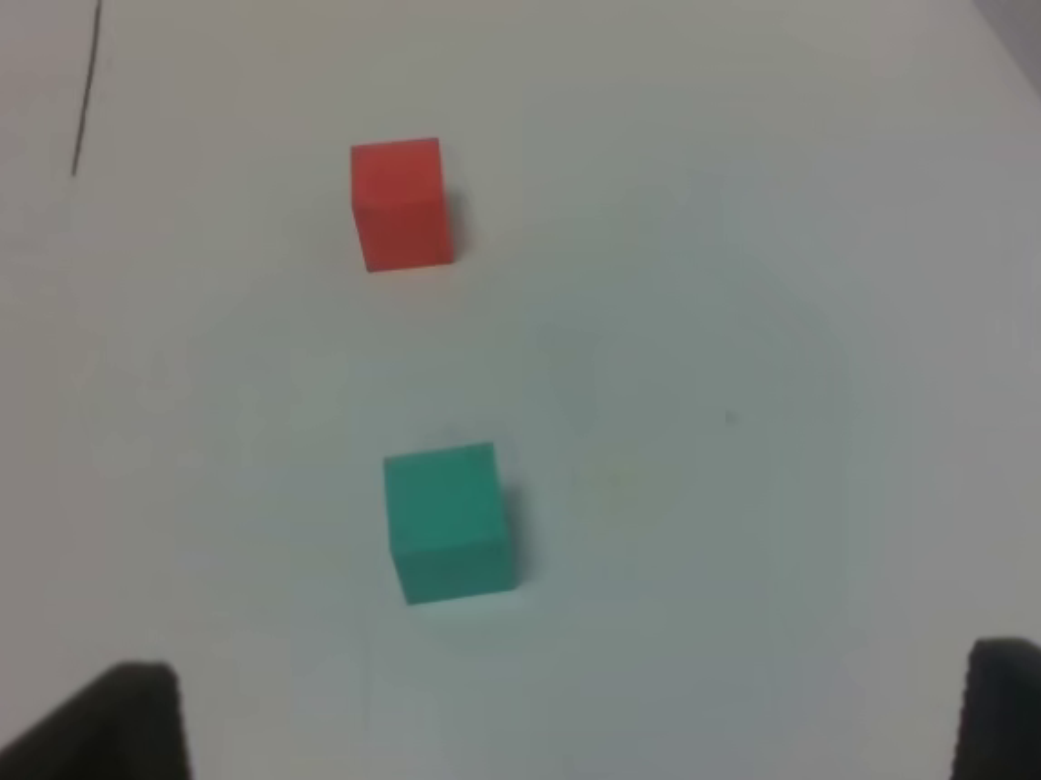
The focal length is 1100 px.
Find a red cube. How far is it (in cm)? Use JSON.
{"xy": [399, 202], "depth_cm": 47.8}
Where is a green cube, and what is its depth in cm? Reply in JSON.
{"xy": [448, 519], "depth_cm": 38.1}
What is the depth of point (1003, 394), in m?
0.464
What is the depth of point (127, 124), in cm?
58.9
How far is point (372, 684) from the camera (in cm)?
38.7
